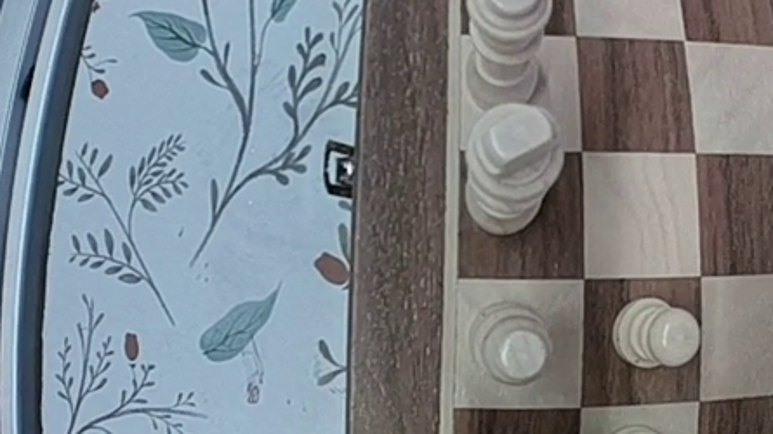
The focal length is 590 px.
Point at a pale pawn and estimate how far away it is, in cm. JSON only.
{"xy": [515, 151], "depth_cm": 8.6}
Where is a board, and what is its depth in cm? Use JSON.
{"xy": [758, 58], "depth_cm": 14.0}
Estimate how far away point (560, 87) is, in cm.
14.3
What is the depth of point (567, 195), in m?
0.138
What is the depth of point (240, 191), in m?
0.170
